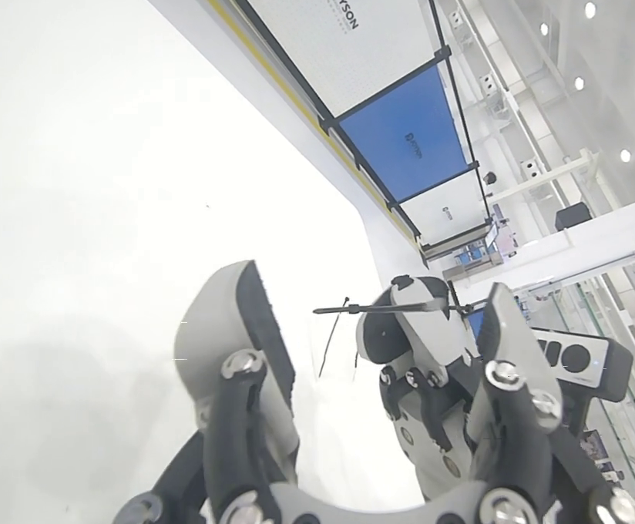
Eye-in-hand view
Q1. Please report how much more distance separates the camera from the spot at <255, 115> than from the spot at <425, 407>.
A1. 331 millimeters

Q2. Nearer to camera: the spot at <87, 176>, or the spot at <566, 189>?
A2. the spot at <87, 176>

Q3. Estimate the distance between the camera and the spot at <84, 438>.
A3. 192 millimeters

